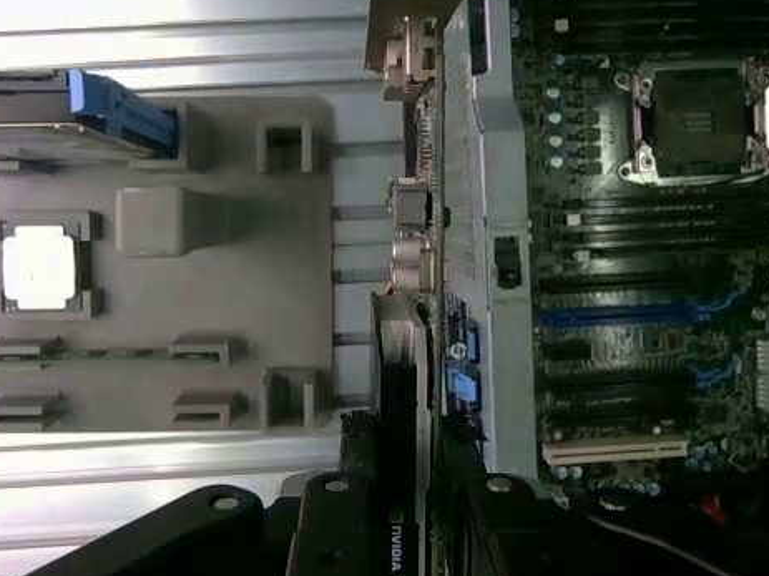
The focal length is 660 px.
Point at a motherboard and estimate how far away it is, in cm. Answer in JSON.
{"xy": [720, 195], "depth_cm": 40.1}
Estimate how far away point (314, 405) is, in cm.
38.2
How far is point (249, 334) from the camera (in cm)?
41.3
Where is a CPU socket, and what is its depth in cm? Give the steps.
Position in the image: (701, 107)
Edge pixels: (632, 124), (764, 121)
Apparent size = √((764 − 632)² + (124 − 121)²) = 132 px
True size ≈ 8.1 cm
Distance from the camera = focal length × true size / apparent size = 660 × 8.1 / 132 = 40.5 cm
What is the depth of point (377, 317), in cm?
14.8
